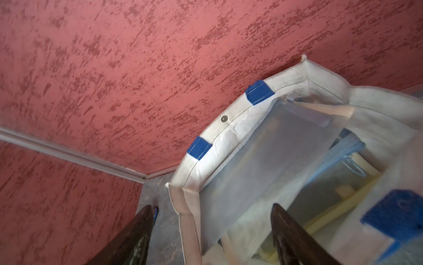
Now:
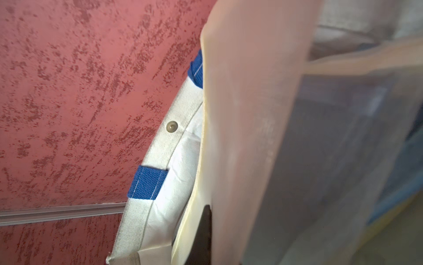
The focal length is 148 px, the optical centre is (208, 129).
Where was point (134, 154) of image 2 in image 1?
[174, 133]
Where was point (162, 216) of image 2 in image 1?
[199, 173]
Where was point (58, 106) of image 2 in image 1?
[153, 86]
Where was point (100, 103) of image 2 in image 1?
[177, 91]
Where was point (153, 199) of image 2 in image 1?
[198, 159]
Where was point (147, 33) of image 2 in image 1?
[225, 61]
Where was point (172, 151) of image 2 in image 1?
[218, 134]
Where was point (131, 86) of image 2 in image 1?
[200, 86]
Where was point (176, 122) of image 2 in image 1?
[227, 117]
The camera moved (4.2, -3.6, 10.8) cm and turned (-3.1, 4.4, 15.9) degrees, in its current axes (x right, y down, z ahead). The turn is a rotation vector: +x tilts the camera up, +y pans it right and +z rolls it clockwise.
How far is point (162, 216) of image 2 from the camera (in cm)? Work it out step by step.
In image 1: (199, 173)
Lens distortion: small, but non-square pixels can throw off triangulation
Estimated depth ≈ 18.9 cm
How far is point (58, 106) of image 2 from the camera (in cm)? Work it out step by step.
In image 1: (153, 86)
Lens distortion: small
Without the rotation = (153, 86) rotated by (3.1, -4.4, -15.9) degrees = (127, 95)
Shift in x = 127 - 58 = 69 px
Pixels from centre = 127 - 208 = -81 px
Depth = (focal length · move right - pixels from centre · move ahead) / shift = (148 · 4.2 - (-81) · 10.8) / 69 = (621.6 - (-874.8)) / 69 = 1496.4 / 69 = 21.7 cm
